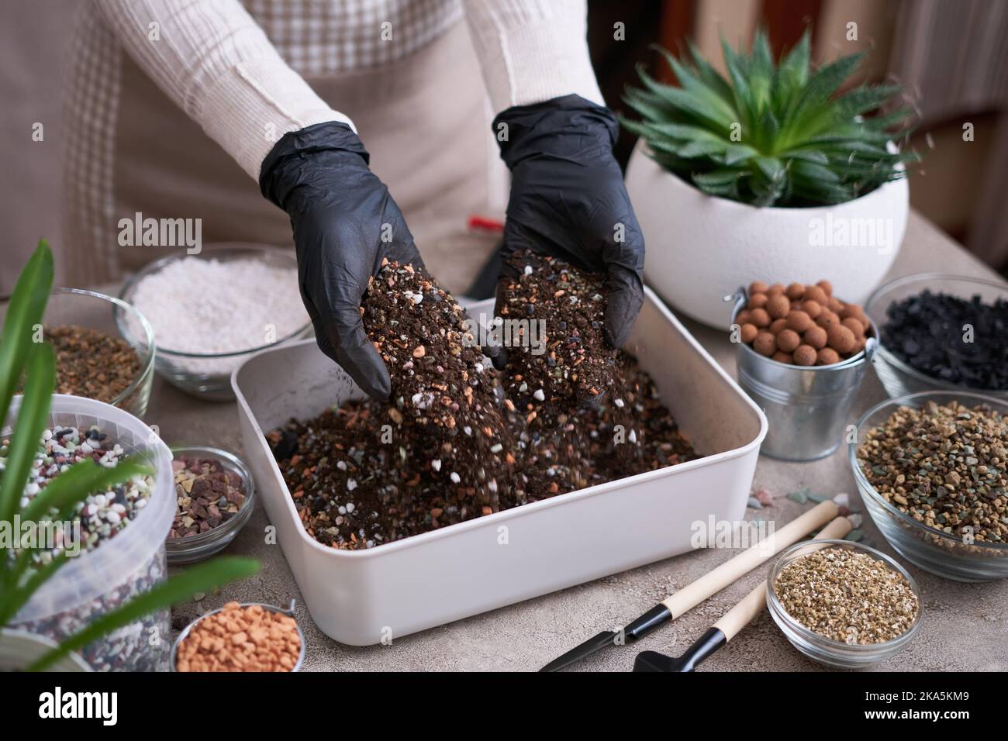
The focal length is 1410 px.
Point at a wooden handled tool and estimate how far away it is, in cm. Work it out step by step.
Location: (702, 585)
Opposite edges: (540, 670), (836, 508)
Apparent span = √((836 - 540)² + (670 - 508)²) = 337 px
True span ≈ 21.8 cm
Depth = focal length · true span / apparent span = 1410 · 21.8 / 337 = 91.2 cm
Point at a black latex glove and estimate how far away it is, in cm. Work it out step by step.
Location: (338, 237)
Opposite edges: (315, 124), (370, 394)
Apparent span = √((370 - 315)² + (394 - 124)²) = 276 px
True span ≈ 18.2 cm
Depth = focal length · true span / apparent span = 1410 · 18.2 / 276 = 93.0 cm
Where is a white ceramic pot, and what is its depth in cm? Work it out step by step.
Location: (757, 241)
Opposite edges: (644, 237), (898, 247)
Apparent span = √((898 - 644)² + (247 - 237)²) = 254 px
True span ≈ 19.5 cm
Depth = focal length · true span / apparent span = 1410 · 19.5 / 254 = 108.2 cm
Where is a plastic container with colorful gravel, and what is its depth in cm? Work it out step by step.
Location: (107, 539)
Opposite edges: (101, 402), (111, 670)
Apparent span = √((111 - 101)² + (670 - 402)²) = 268 px
True span ≈ 15.0 cm
Depth = focal length · true span / apparent span = 1410 · 15.0 / 268 = 78.9 cm
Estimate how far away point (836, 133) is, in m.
1.07
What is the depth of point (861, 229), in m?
1.07
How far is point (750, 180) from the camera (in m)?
1.08
